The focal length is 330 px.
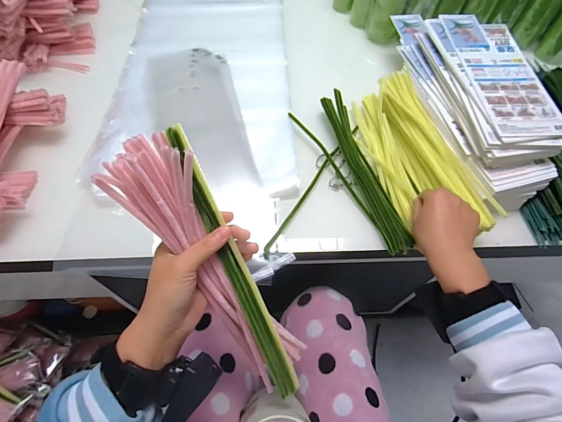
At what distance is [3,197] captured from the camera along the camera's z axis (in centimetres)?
44.1

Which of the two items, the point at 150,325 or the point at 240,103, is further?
the point at 240,103

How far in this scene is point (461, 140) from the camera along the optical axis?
50.1 cm

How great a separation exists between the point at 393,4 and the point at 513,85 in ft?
1.00

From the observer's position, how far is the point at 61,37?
665mm

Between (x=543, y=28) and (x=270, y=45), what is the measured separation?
23.79 inches

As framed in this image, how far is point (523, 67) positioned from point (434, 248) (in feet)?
1.21

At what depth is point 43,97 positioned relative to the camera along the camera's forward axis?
510mm

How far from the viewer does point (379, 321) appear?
36.96 inches

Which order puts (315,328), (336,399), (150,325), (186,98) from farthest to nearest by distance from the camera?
(186,98)
(315,328)
(336,399)
(150,325)

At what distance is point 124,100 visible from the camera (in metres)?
0.60

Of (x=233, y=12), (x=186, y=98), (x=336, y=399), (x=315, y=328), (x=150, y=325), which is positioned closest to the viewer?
(x=150, y=325)

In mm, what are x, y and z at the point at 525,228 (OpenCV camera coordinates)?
(374, 27, 502)

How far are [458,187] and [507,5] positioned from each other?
511mm

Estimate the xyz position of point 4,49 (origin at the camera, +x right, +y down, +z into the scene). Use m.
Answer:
(-0.514, -0.300, 0.611)

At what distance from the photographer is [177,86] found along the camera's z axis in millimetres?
606

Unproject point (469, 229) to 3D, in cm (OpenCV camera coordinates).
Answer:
(22.4, 2.2, 39.1)

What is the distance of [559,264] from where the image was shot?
1.02m

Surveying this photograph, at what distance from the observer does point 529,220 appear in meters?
0.50

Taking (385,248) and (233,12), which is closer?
(385,248)

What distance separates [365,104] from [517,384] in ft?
1.53

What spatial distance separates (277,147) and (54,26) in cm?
52.2

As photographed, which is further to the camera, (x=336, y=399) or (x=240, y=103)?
(x=240, y=103)
